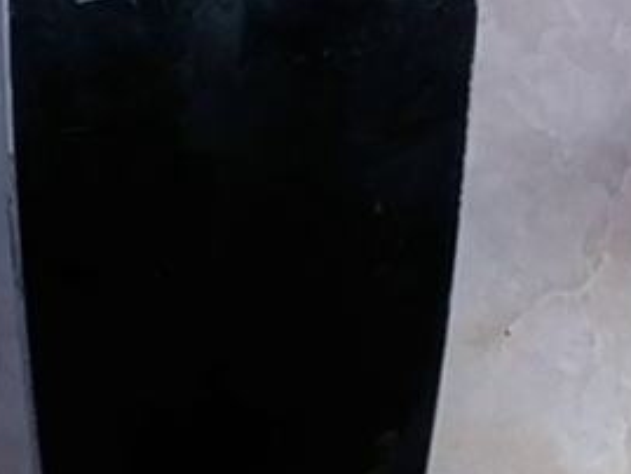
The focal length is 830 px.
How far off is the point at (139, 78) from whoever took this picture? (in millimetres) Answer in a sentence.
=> From the lens, the point at (139, 78) is about 107 mm away.
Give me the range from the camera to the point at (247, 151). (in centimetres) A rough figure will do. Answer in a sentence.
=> The point at (247, 151) has a depth from the camera of 12 cm.
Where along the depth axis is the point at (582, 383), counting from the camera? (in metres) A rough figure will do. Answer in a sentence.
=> The camera is separated from the point at (582, 383) by 0.22 m.
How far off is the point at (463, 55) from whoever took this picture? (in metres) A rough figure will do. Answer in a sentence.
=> The distance from the camera to the point at (463, 55) is 0.12 m.
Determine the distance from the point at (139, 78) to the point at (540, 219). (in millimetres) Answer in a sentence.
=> The Euclidean distance from the point at (139, 78) to the point at (540, 219) measures 149 mm.
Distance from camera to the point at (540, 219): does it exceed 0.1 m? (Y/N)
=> Y
